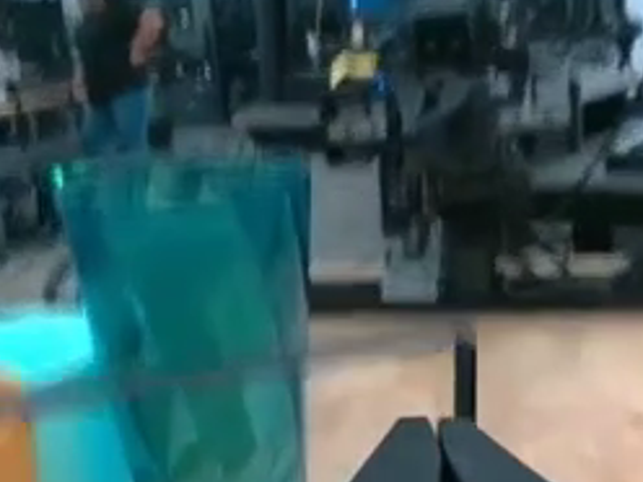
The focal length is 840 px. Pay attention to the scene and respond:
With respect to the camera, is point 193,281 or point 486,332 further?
point 486,332

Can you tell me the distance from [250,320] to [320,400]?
0.315 m

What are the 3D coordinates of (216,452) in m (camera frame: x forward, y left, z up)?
(0.314, 0.040, -0.080)

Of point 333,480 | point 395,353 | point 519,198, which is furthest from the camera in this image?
point 519,198

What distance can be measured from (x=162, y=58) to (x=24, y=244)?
140.0cm

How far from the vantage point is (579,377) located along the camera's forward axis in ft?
1.977

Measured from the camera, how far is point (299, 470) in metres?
0.337

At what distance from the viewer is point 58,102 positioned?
5.333 m

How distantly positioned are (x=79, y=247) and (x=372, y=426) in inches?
12.01

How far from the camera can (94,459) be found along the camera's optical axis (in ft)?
1.116

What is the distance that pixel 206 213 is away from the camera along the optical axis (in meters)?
0.286

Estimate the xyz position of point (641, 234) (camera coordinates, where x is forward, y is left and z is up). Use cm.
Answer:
(97.7, -37.9, 0.7)

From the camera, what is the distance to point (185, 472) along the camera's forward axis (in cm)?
31.8

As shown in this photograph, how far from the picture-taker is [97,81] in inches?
208.53

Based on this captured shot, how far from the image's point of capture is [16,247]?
5093mm

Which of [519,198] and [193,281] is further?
[519,198]

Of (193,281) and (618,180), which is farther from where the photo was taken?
(618,180)

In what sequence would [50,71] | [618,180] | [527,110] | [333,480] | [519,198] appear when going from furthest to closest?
[50,71] > [618,180] > [519,198] > [527,110] > [333,480]

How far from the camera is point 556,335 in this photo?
2.265 ft

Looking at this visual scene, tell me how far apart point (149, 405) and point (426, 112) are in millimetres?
316

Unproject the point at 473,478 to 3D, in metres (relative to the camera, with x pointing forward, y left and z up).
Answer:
(0.084, -0.016, -0.025)

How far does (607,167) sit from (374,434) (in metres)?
0.603
